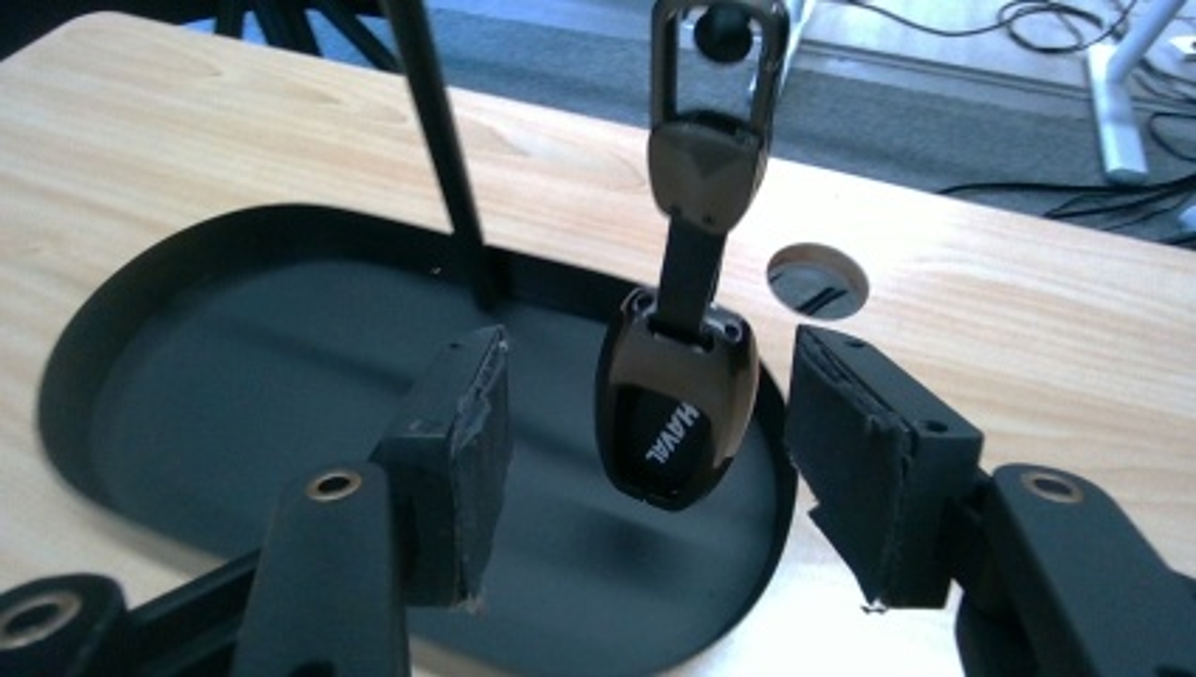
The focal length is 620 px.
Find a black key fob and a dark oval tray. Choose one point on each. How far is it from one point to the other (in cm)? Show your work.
Black key fob: at (675, 399), depth: about 16.2 cm
Dark oval tray: at (243, 354), depth: about 27.7 cm
Difference in the image plane: about 18.1 cm
Depth difference = 27.7 - 16.2 = 11.5 cm
Distance = sqrt(difference in the image plane^2 + depth difference^2) = sqrt(18.1^2 + 11.5^2) = 21.4 cm
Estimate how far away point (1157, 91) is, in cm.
151.9
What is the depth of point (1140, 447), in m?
0.25
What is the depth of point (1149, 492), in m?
0.24
